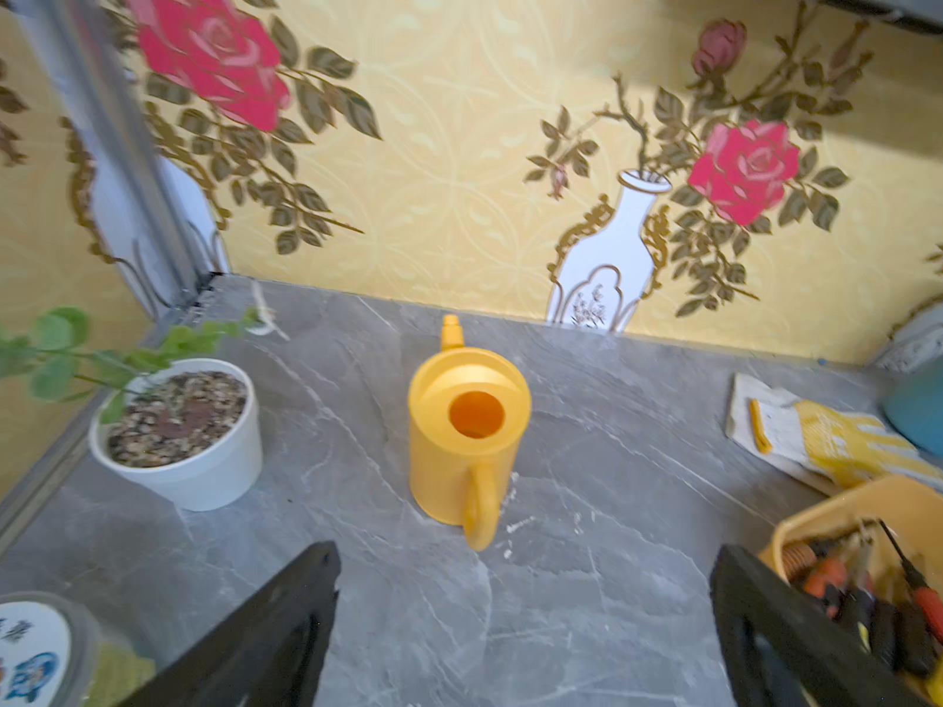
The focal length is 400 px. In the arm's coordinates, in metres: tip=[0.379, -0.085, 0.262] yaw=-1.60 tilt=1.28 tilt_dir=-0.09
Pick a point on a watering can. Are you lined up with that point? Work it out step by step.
Watering can: pixel (469, 440)
Spot straight below the gripper: (451, 706)
Gap right in the image: about -0.009 m, ignoring height (the point only appears right of the landing spot because of the viewpoint)
Gap up in the image: about 0.119 m
Image right, in the arm's axes = (cos(yaw), sin(yaw)) = (cos(-1.60), sin(-1.60)) = (-0.029, -1.000)
Image up, in the arm's axes = (-sin(yaw), cos(yaw)) = (1.000, -0.029)
Move = gap right * image right + gap up * image up = -0.009 * (-0.029, -1.000) + 0.119 * (1.000, -0.029) = (0.119, 0.006) m
Target = tip + move = (0.379, -0.085) + (0.119, 0.006) = (0.498, -0.079) m
Length of the move = sqrt(0.119^2 + 0.006^2) = 0.119 m
Lined up (within 0.02 m)? 0.119 >= 0.02, so no
